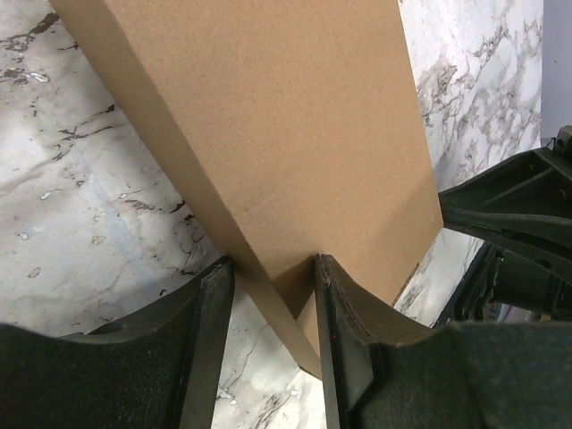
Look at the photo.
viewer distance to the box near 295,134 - 127 millimeters
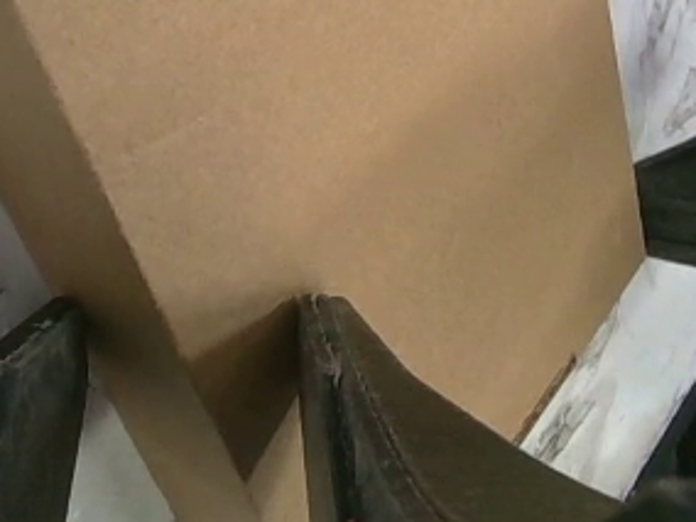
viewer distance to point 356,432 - 94 millimeters
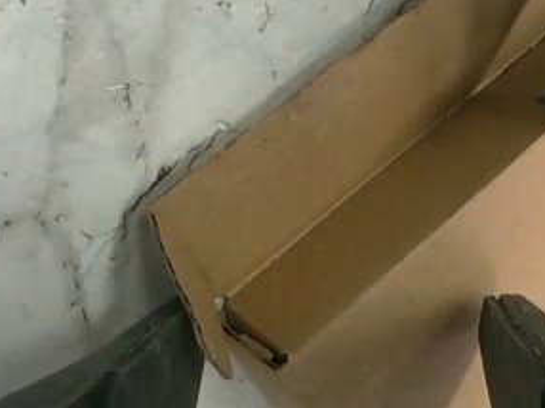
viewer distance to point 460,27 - 163 millimeters
